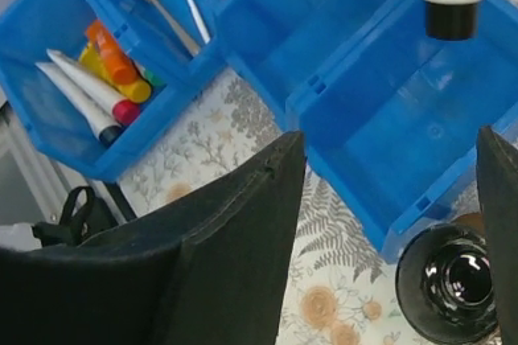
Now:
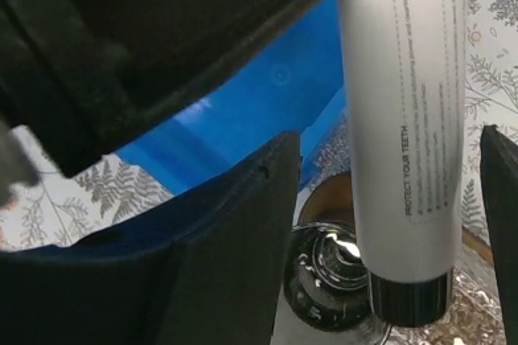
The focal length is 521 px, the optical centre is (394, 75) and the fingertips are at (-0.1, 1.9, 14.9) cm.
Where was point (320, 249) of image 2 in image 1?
[452, 267]
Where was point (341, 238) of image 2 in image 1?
[476, 261]
